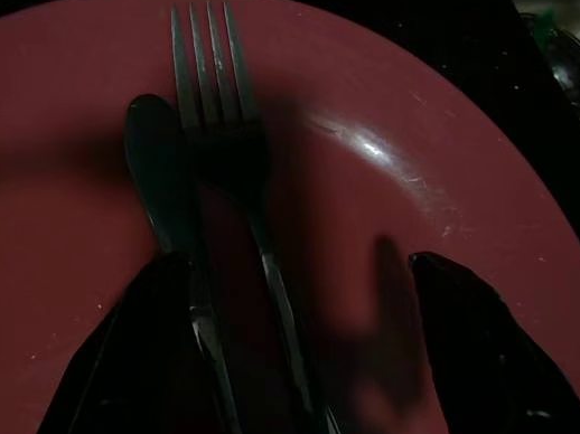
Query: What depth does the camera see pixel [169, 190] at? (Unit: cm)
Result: Approximately 11.1 cm.
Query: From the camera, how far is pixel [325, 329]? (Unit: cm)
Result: Approximately 11.8 cm.
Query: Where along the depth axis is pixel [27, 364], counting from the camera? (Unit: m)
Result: Approximately 0.097 m.
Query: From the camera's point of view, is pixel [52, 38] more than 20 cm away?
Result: No.
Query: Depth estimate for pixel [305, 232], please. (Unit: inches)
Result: Approximately 5.0 in.
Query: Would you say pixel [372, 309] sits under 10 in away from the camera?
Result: Yes.
